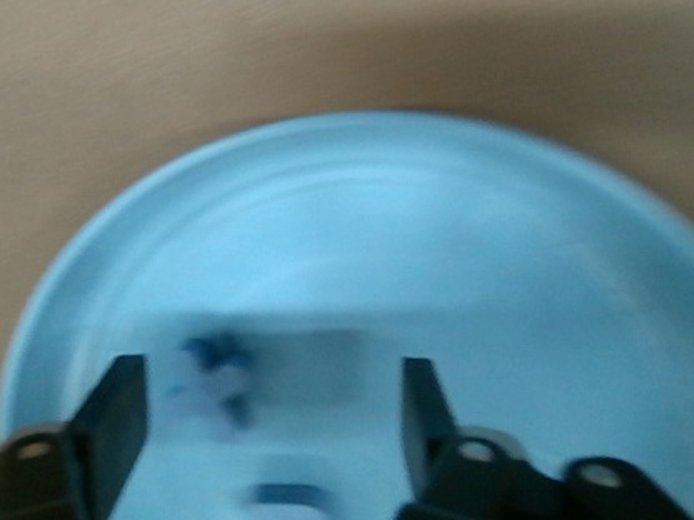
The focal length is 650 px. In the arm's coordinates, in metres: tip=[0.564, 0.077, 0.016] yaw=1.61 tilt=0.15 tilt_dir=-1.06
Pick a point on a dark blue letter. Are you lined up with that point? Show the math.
Dark blue letter: at (217, 367)
Spot straight below the gripper: (283, 378)
Gap right in the image ≈ -0.018 m
Gap up in the image ≈ 0.006 m
Image right, in the arm's axes = (cos(yaw), sin(yaw)) = (cos(1.61), sin(1.61)) = (-0.039, 0.999)
Image up, in the arm's axes = (-sin(yaw), cos(yaw)) = (-0.999, -0.039)
Move = gap right × image right + gap up × image up = -0.018 × (-0.039, 0.999) + 0.006 × (-0.999, -0.039) = (-0.005, -0.018) m
Target = tip + move = (0.564, 0.077) + (-0.005, -0.018) = (0.559, 0.059) m
Distance to move = √((-0.005)² + (-0.018)²) = 0.019 m
Lined up (within 0.02 m)? 0.019 < 0.02, so yes
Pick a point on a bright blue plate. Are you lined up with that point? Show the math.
Bright blue plate: at (574, 277)
Spot straight below the gripper: (283, 378)
Gap right in the image ≈ 0.076 m
Gap up in the image ≈ 0.032 m
Image right, in the arm's axes = (cos(yaw), sin(yaw)) = (cos(1.61), sin(1.61)) = (-0.039, 0.999)
Image up, in the arm's axes = (-sin(yaw), cos(yaw)) = (-0.999, -0.039)
Move = gap right × image right + gap up × image up = 0.076 × (-0.039, 0.999) + 0.032 × (-0.999, -0.039) = (-0.035, 0.075) m
Target = tip + move = (0.564, 0.077) + (-0.035, 0.075) = (0.529, 0.152) m
Distance to move = √((-0.035)² + 0.075²) = 0.083 m
Lined up (within 0.02 m)? 0.083 ≥ 0.02, so no
